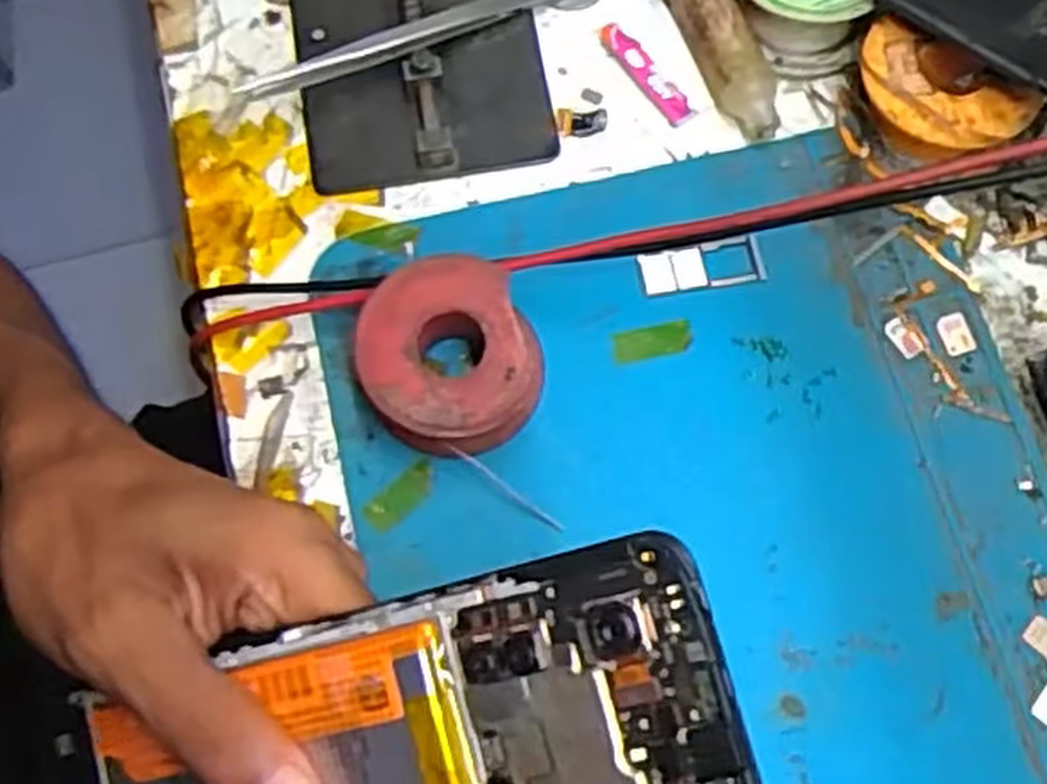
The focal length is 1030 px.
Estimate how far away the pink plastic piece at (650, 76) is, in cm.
34.2
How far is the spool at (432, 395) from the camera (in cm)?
29.7
